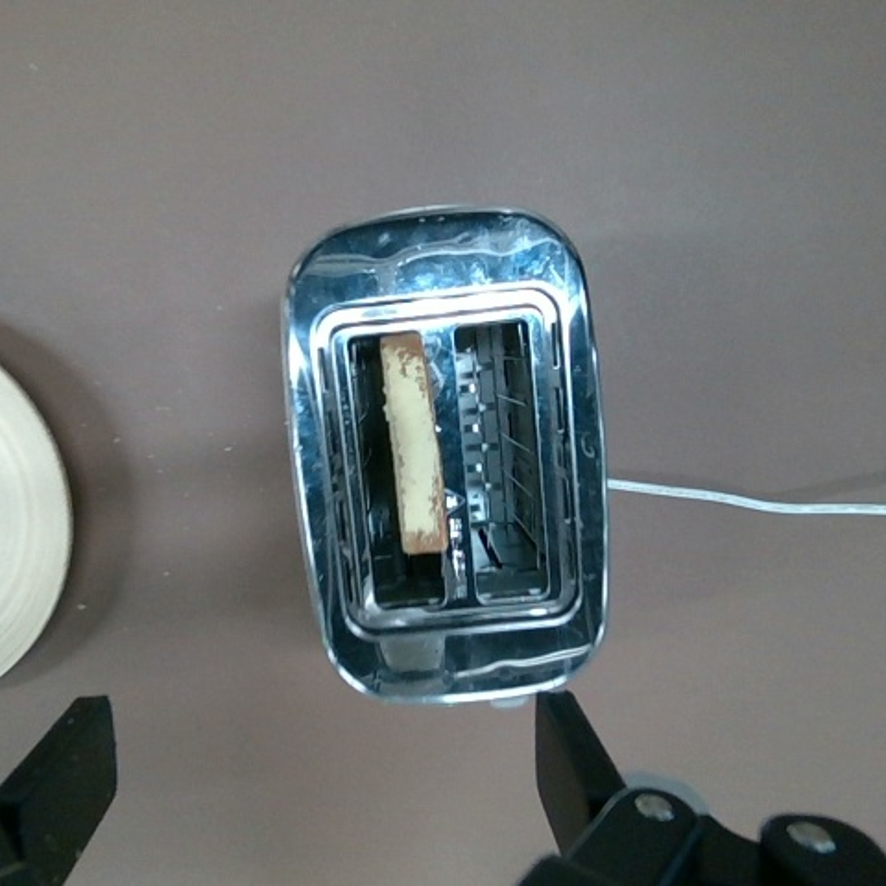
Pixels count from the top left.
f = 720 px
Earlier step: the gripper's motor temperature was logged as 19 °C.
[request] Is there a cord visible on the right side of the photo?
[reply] Yes, a white one.
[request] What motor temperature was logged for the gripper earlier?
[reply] The logged motor temperature was 19 °C.
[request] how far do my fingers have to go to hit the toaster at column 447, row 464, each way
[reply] Right by 4.9 cm / up by 2.8 cm / forward by 19.7 cm.
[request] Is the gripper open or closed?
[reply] Open.
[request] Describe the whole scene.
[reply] A shiny metal two-slot toaster, seen from above, sits on a plain brownish-grey surface with a slice of bread in its left slot and a white cord running off to the right. Part of a round, pale object shows at the left edge, and a few crumbs are scattered nearby. Black gripper fingers reach in from the bottom corners.
